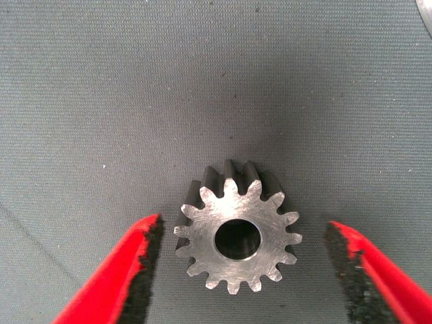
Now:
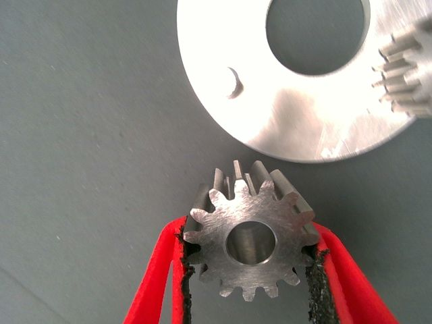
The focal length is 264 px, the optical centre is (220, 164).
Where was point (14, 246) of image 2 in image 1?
[24, 174]
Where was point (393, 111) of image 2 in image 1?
out of view
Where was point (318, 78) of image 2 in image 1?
out of view
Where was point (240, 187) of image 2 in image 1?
moved
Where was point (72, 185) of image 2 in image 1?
[147, 87]
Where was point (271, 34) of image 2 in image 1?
out of view
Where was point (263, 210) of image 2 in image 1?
moved
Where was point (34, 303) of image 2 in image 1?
[43, 265]
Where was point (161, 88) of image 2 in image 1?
out of view
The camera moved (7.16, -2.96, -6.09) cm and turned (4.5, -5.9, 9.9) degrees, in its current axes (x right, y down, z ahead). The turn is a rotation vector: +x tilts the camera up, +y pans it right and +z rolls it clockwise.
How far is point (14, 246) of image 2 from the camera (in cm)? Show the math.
In image 1: (24, 174)
Lens distortion: small
Without the rotation = (24, 174) rotated by (-4.5, 5.9, -9.9) degrees = (67, 223)
Disparity in x = 67 - 14 = 53 px
Pixels from centre = 67 - 220 = -153 px
Depth = (focal length * move right - pixels from centre * move ahead) / disparity = (264 * 7.16 - (-153) * (-6.09)) / 53 = (1890.24 - 931.77) / 53 = 958.47 / 53 = 18.1 cm
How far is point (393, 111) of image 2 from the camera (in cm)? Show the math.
In image 1: out of view, so can't triangulate
Depth by eye ≈ 12.9 cm
